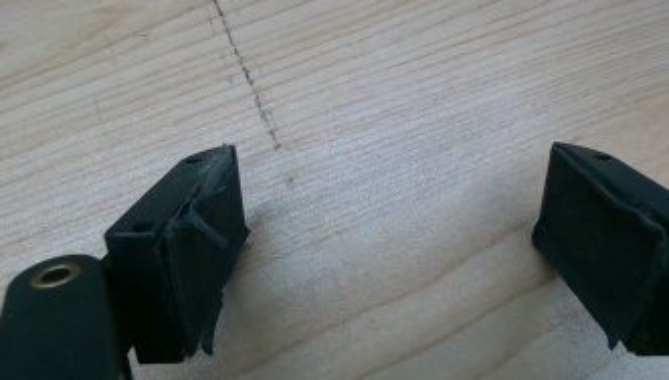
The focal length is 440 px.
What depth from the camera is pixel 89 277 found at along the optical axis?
6.7 cm

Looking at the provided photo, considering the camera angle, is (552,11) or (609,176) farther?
(552,11)

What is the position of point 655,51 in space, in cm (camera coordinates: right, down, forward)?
(10.0, -4.3, 12.9)

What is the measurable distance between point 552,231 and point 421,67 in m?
0.064

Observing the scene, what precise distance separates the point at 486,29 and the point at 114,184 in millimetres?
118

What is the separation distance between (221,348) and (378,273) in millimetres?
39

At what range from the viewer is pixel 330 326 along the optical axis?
100 mm

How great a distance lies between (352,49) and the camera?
5.28 inches

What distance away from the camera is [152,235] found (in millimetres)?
66

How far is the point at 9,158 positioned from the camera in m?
0.124

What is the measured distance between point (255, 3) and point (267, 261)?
8.7cm

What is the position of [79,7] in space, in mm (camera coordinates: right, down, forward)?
(-82, -59, 146)

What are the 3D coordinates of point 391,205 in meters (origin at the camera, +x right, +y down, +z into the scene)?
(0.015, 0.004, 0.112)

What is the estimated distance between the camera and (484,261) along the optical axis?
0.343ft

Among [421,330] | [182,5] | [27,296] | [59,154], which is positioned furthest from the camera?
[182,5]

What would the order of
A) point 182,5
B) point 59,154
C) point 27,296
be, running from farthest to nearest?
point 182,5, point 59,154, point 27,296

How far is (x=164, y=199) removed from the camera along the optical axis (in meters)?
0.076

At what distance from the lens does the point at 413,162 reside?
0.117m

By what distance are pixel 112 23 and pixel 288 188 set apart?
83 mm

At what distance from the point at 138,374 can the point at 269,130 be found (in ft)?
0.219

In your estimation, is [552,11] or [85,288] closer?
[85,288]

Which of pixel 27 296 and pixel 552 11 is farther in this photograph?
pixel 552 11

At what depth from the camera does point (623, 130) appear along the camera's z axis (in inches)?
4.64
